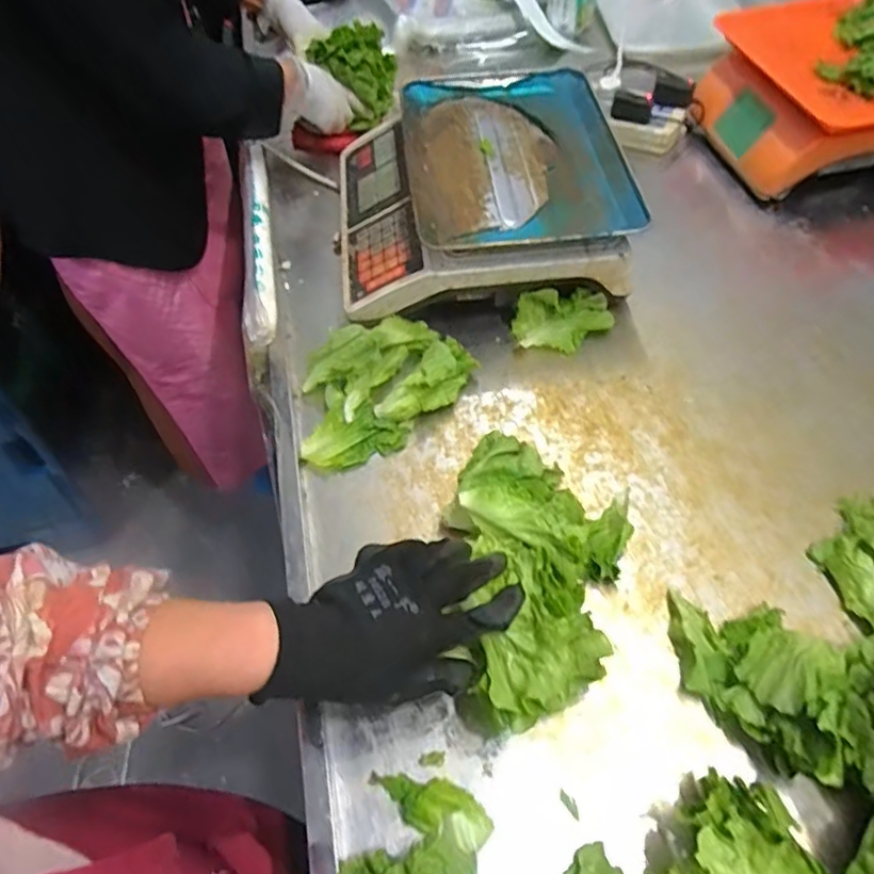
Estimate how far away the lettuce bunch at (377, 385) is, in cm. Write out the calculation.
Edges: (305, 379), (471, 379)
True span ≈ 17.1 cm
Span in the image = 471 - 305 = 166 px
Focal length ≈ 600 px
Distance from the camera = focal length × true span / span in the image = 600 × 17.1 / 166 = 61.8 cm
